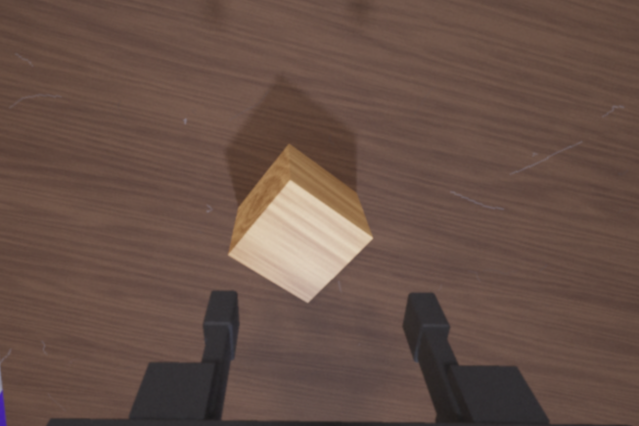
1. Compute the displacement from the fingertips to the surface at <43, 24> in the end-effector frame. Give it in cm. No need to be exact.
left by 12 cm; up by 7 cm; forward by 11 cm
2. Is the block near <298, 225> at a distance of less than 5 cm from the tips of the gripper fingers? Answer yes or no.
no
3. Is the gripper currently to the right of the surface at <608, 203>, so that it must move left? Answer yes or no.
no
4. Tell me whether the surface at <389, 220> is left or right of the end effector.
right
